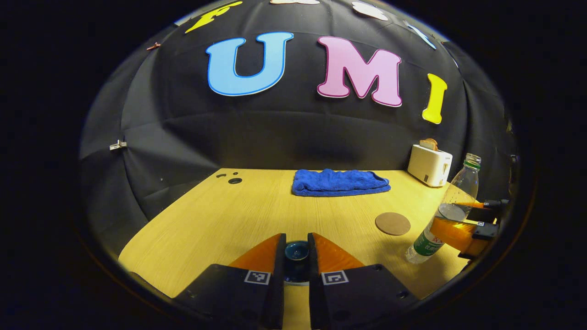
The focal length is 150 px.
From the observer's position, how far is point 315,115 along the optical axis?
0.508m

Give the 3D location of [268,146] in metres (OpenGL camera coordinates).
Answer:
(-0.115, 0.099, -0.584)

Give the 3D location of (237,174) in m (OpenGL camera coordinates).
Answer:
(-0.269, -0.034, -0.635)

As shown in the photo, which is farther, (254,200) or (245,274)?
(254,200)

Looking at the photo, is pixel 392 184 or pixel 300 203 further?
pixel 392 184

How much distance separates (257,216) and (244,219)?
36mm

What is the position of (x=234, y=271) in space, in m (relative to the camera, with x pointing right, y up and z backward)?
(-0.039, -0.074, -0.065)

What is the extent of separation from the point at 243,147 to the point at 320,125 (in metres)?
0.327

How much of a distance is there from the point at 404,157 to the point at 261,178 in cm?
68.3

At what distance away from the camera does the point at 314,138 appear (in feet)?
1.840

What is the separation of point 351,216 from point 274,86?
52.2 centimetres

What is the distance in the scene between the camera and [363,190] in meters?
0.456

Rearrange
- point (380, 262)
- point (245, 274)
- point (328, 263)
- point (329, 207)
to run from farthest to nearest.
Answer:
point (329, 207)
point (380, 262)
point (328, 263)
point (245, 274)

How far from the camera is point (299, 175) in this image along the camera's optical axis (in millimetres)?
576

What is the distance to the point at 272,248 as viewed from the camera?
108 mm

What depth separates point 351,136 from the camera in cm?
55.2

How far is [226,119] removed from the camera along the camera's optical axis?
0.505 meters

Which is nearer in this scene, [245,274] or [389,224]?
[245,274]

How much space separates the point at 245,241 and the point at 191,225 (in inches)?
6.23

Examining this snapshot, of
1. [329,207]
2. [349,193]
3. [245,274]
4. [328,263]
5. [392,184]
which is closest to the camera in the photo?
[245,274]

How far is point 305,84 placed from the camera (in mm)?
441

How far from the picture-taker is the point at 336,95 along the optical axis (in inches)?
18.09

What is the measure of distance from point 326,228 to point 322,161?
36.7 cm
